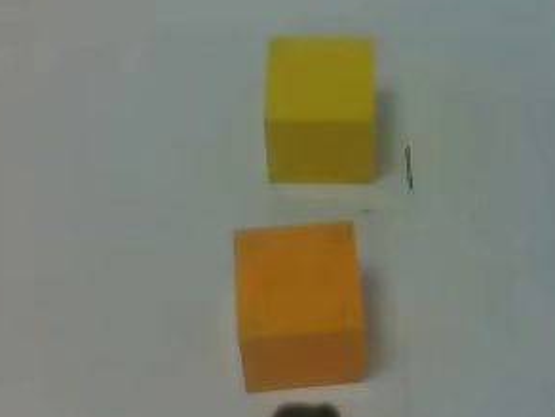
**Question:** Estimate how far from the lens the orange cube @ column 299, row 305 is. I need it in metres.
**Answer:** It's 0.361 m away.

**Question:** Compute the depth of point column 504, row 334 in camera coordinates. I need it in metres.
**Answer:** Around 0.387 m.

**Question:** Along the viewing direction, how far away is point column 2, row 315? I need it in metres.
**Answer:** I'd estimate 0.398 m.

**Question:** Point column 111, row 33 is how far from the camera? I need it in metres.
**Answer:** It's 0.472 m away.

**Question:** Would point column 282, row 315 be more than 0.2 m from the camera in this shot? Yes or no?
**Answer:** Yes

